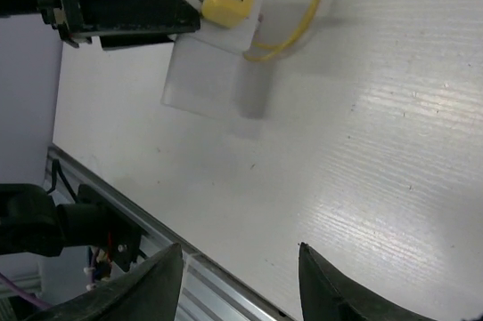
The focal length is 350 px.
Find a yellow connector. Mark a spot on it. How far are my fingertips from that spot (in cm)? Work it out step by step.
Where the fingertips would meet: pixel (238, 252), depth: about 14.9 cm
Yellow connector: pixel (225, 12), depth: about 24.8 cm
Ahead = object depth - fingertip depth = 24.8 - 14.9 = 9.9 cm
Right of the fingertips: about -1.3 cm
Down from the fingertips: about -15.9 cm
Total distance = sqrt(ahead^2 + right^2 + down^2) = sqrt(9.9^2 + (-1.3)^2 + (-15.9)^2) = 18.8 cm
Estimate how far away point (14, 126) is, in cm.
66.3
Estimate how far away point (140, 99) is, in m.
0.47
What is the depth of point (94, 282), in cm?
56.6
